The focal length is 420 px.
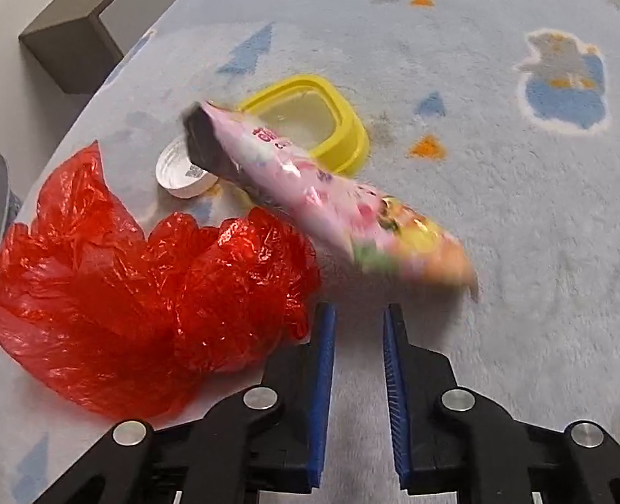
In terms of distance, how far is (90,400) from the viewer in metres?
0.152

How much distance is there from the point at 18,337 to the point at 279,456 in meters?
0.134

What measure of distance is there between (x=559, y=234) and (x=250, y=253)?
125 mm

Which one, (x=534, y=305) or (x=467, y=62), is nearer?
(x=534, y=305)

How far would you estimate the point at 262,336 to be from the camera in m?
0.146

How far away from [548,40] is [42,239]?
0.285 metres

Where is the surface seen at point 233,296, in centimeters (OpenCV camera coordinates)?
(-2.6, 1.5, 13.8)

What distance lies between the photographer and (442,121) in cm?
19.3

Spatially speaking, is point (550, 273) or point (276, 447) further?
point (550, 273)

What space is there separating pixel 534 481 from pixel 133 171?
250 mm

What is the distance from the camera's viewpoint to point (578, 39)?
0.638 feet

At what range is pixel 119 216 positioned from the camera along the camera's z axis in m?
0.149

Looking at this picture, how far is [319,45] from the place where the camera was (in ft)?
0.801

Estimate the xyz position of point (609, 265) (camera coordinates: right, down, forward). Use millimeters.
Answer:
(123, 8, 140)

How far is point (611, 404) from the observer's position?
11.9 cm

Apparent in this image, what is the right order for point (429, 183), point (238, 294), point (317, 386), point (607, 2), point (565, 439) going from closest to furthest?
point (565, 439) → point (317, 386) → point (238, 294) → point (429, 183) → point (607, 2)

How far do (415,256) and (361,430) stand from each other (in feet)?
0.223

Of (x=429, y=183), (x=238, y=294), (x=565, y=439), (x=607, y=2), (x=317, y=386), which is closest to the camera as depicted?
(x=565, y=439)

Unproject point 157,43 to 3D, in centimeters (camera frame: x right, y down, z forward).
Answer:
(-13.4, -17.2, 30.6)

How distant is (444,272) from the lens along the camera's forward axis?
0.145m

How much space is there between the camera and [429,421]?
0.239 feet

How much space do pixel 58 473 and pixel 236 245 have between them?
6.48 inches

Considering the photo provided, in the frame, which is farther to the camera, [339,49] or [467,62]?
[339,49]
